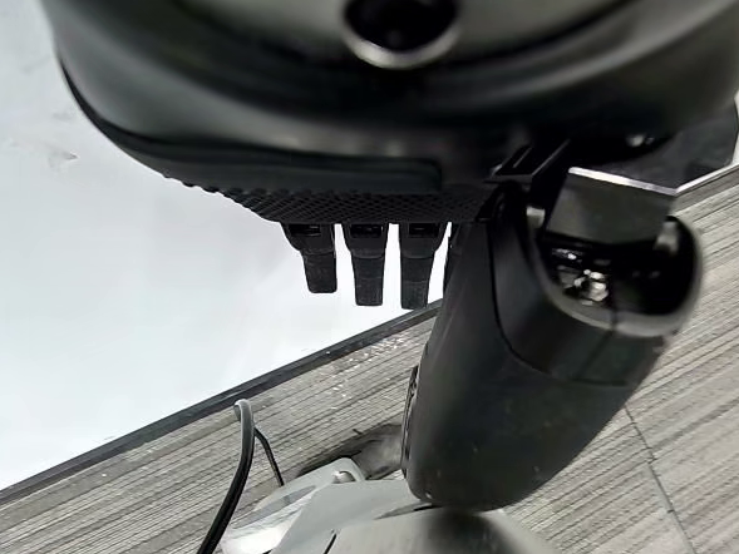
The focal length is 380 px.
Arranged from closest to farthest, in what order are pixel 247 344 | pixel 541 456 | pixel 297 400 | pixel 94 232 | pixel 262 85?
pixel 262 85 → pixel 541 456 → pixel 94 232 → pixel 247 344 → pixel 297 400

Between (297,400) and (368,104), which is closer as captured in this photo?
(368,104)

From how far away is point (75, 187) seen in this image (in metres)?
0.254

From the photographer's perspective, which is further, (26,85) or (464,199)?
(26,85)

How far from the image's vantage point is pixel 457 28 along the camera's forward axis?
0.044 m

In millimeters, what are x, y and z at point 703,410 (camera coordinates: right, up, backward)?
(538, -215, -575)

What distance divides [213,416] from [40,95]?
0.452m

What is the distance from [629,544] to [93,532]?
75.4 centimetres

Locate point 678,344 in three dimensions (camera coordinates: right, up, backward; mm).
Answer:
(512, -111, -600)

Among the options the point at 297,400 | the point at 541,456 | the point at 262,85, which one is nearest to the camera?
the point at 262,85

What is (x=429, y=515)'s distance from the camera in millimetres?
103

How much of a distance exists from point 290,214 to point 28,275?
0.303 meters

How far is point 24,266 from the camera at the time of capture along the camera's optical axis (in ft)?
0.921

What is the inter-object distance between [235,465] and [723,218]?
0.921 metres

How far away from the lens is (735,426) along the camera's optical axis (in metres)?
0.569

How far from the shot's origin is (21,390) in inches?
14.79

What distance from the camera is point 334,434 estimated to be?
0.561m

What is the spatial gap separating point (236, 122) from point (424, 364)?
0.056 metres

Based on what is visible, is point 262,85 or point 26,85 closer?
point 262,85

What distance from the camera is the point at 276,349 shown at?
507mm

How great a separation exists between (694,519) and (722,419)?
6.43 inches

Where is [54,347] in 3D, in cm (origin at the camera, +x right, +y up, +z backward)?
(-28.2, -6.4, -35.1)

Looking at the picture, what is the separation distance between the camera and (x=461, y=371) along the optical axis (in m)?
0.067
